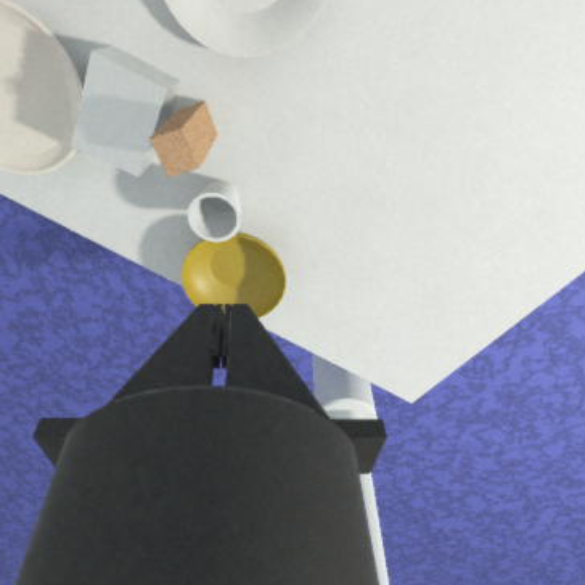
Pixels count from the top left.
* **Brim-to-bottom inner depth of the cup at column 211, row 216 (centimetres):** 5 cm
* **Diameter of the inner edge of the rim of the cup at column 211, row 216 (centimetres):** 5 cm
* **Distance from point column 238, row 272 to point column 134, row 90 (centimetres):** 23 cm
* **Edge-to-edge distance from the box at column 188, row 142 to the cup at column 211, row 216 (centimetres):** 4 cm
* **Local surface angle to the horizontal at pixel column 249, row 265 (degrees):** 0 degrees
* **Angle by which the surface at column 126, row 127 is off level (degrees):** 0 degrees
